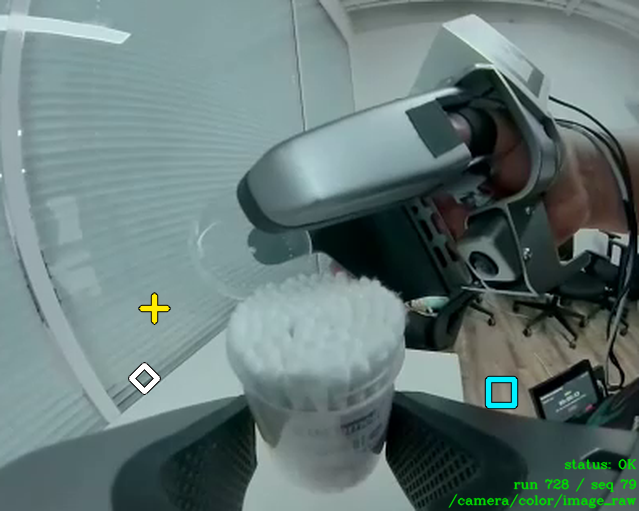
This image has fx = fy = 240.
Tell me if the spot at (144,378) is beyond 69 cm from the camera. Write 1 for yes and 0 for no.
0

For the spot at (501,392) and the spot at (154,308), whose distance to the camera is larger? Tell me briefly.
the spot at (501,392)

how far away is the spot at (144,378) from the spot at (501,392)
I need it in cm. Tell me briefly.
The distance is about 162.5 cm.

